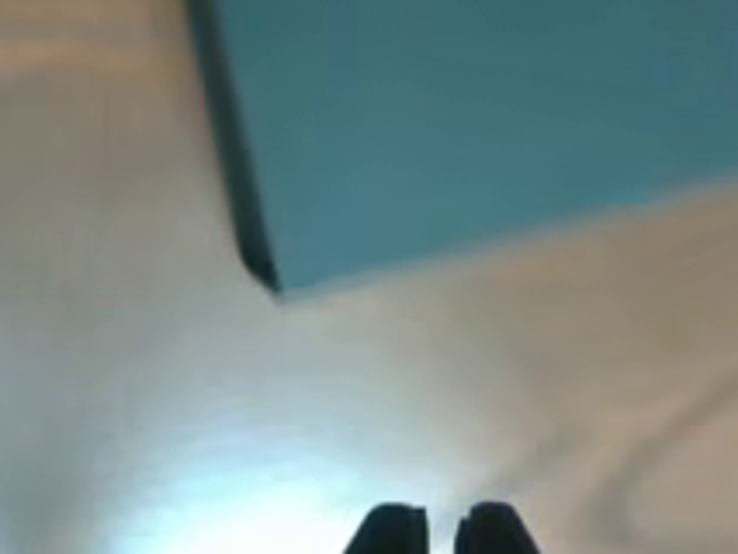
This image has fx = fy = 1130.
Input: Which is the more faraway one, the spot at column 348, row 233 or the spot at column 528, row 476?
Output: The spot at column 528, row 476.
Input: Estimate depth: the spot at column 254, row 521. Measure in m.
Output: About 0.440 metres.
Input: How far off is the spot at column 552, row 209 from whoever took this picture? Measure in m.
Output: About 0.364 metres.
Input: In this image, is the spot at column 188, row 154 over 0.8 metres away from the camera? Write 1 for yes and 0 for no.
Output: 0
